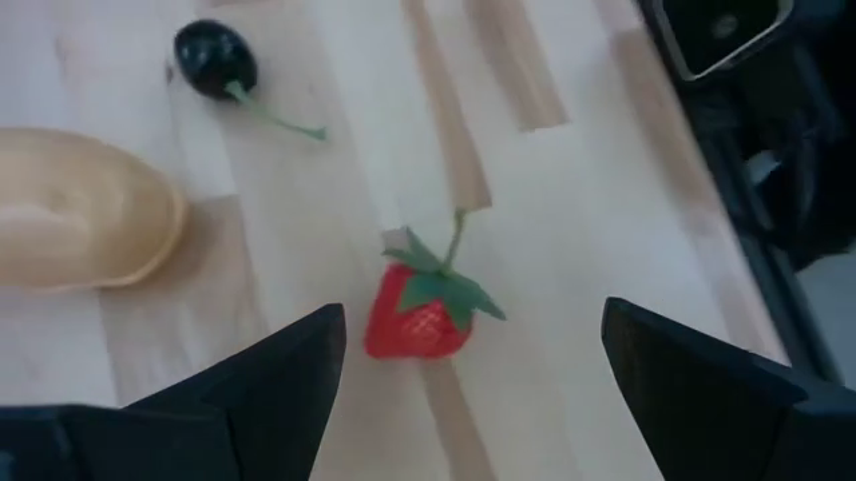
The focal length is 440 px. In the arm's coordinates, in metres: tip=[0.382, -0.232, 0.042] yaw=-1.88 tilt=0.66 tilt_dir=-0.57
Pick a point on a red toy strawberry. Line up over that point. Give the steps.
Red toy strawberry: at (430, 299)
Where the gripper would land: (458, 326)
Gap right in the image ≈ -0.008 m
Gap up in the image ≈ 0.007 m
Image right, in the arm's axes = (cos(yaw), sin(yaw)) = (cos(-1.88), sin(-1.88)) = (-0.304, -0.953)
Image up, in the arm's axes = (-sin(yaw), cos(yaw)) = (0.953, -0.304)
Move = gap right * image right + gap up * image up = -0.008 * (-0.304, -0.953) + 0.007 * (0.953, -0.304) = (0.009, 0.005) m
New position = tip + move = (0.382, -0.232) + (0.009, 0.005) = (0.391, -0.227) m
Length of the move = sqrt(0.009^2 + 0.005^2) = 0.010 m
Lined up before moving (within 0.02 m)? 0.010 < 0.02, so yes
